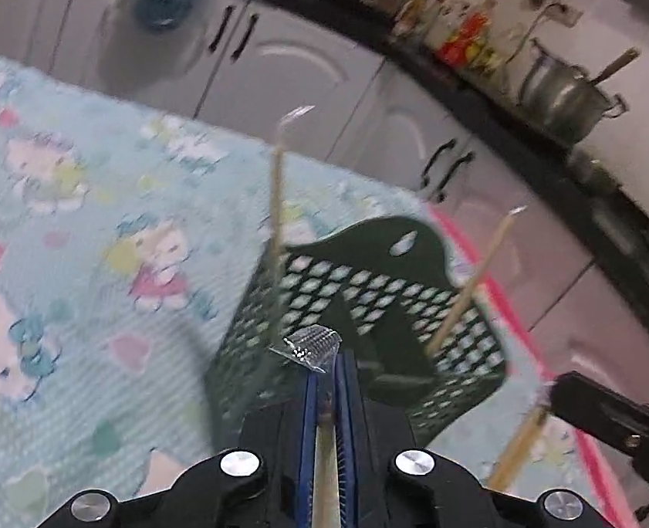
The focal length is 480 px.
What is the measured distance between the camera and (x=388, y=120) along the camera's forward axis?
1167 mm

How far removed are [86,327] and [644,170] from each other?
132.7cm

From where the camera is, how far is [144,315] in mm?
333

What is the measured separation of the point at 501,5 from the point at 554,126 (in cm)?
84.9

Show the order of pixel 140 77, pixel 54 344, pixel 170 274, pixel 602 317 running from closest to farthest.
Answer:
1. pixel 54 344
2. pixel 170 274
3. pixel 602 317
4. pixel 140 77

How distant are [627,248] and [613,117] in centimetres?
66.3

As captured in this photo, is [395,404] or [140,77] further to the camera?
[140,77]

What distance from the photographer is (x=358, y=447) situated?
8.2 centimetres

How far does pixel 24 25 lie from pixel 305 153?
0.847m

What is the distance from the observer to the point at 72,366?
26.9 centimetres

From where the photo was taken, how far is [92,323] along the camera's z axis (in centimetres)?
30.2

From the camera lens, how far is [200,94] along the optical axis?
1.127 m

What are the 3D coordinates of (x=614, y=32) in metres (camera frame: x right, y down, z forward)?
(0.917, -0.725, 1.162)

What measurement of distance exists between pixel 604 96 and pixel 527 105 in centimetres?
19.9

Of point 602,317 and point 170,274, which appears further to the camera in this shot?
point 602,317

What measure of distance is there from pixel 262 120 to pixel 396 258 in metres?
1.019

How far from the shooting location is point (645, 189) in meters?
1.060

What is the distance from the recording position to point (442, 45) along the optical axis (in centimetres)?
141.7

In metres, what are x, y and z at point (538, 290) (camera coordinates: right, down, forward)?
(0.353, 0.044, 0.731)

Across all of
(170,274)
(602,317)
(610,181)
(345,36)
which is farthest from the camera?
(345,36)

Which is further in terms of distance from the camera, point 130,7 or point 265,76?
point 265,76

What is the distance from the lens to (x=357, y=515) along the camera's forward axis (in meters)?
0.068

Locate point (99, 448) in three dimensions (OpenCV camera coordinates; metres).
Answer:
(-0.130, 0.107, 0.239)
